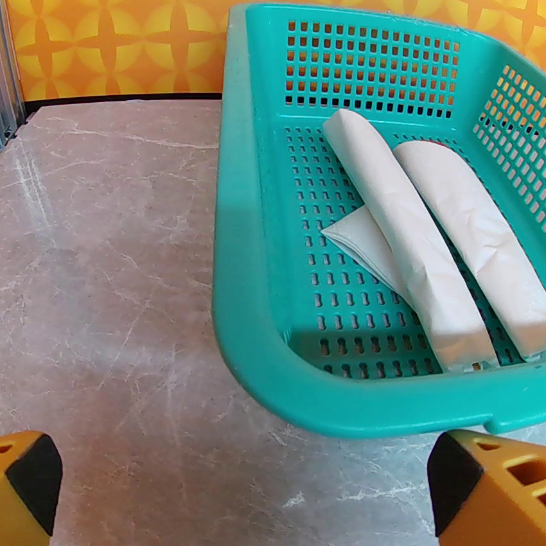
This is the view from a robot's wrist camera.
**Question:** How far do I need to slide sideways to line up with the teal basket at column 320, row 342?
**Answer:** From here, 5.4 cm right.

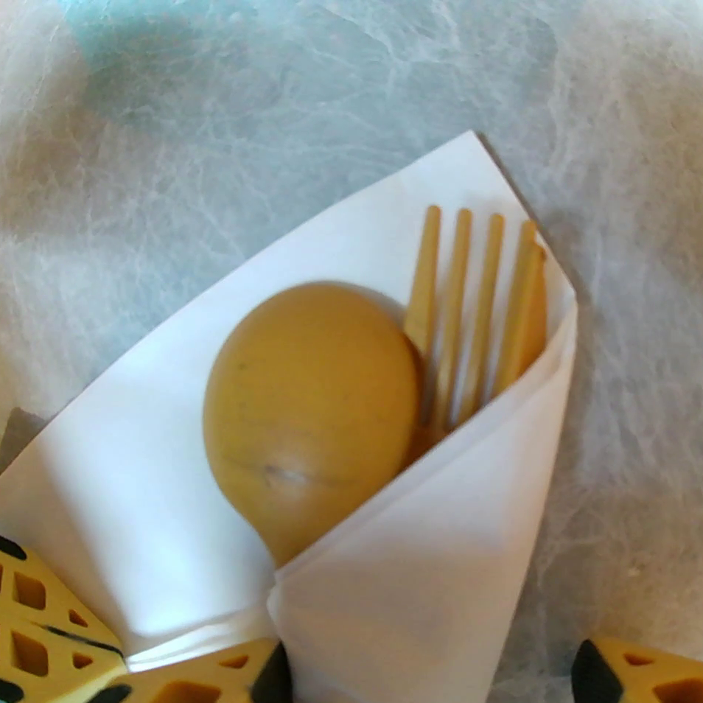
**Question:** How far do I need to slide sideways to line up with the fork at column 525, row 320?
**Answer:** From here, 1.5 cm right.

